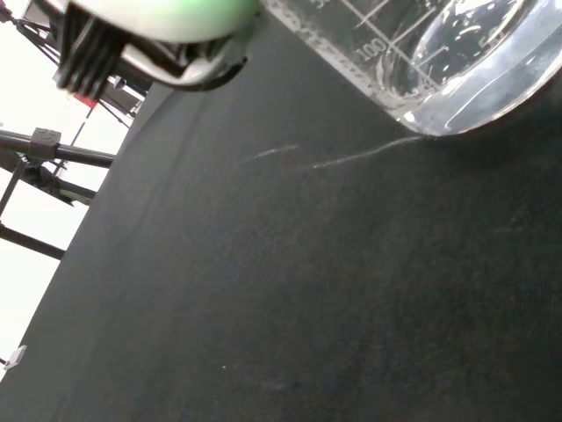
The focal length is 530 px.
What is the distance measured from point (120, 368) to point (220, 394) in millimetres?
108

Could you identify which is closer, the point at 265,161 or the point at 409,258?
the point at 409,258

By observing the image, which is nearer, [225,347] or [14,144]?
[225,347]

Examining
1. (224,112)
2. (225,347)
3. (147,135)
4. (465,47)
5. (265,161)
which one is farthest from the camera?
(147,135)

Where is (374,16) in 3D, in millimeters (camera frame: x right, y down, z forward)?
(22, -47, 130)

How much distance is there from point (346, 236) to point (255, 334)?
0.047 metres

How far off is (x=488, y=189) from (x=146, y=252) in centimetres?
25.0

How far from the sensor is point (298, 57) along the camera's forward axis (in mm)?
295

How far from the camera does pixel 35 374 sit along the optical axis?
40.5 cm

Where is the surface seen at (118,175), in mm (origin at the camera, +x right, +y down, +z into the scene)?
(-172, -38, 565)

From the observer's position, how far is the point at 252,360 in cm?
17.6

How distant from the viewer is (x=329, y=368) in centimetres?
14.3

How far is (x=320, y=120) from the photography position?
0.230 metres

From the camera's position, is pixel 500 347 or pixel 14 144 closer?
pixel 500 347

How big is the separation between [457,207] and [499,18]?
0.151ft

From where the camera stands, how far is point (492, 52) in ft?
0.430

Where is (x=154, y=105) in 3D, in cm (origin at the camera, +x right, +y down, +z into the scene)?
(-14.6, -12.0, 61.0)

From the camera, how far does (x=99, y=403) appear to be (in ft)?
0.877

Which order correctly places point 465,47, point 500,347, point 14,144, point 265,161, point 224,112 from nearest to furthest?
point 500,347, point 465,47, point 265,161, point 224,112, point 14,144

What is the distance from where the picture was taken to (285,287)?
0.598 feet

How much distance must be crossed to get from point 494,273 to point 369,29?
0.065 meters

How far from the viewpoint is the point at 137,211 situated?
16.38 inches

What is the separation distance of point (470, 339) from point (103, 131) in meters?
4.805
